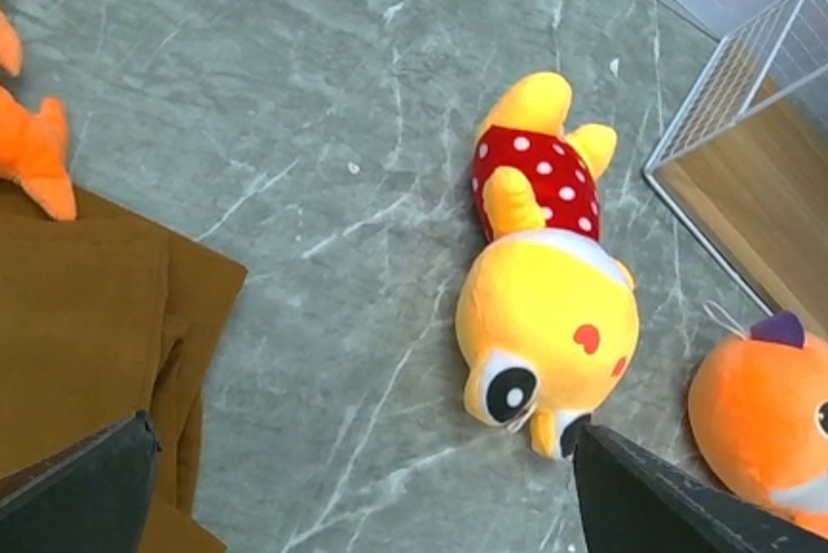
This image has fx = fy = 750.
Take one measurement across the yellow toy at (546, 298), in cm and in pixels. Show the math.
Physical size ≈ 21.0 cm
Opposite edges: (546, 73), (546, 456)
Apparent size = 456 - 73 = 383 px
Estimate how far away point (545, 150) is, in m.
0.417
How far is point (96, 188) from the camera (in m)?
0.361
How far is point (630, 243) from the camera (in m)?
0.524
